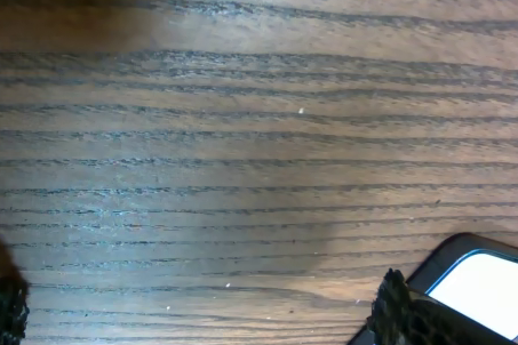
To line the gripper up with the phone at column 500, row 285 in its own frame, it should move 10.9 centimetres right and 2.6 centimetres down.
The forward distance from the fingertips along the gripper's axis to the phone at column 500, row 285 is 3.2 centimetres.
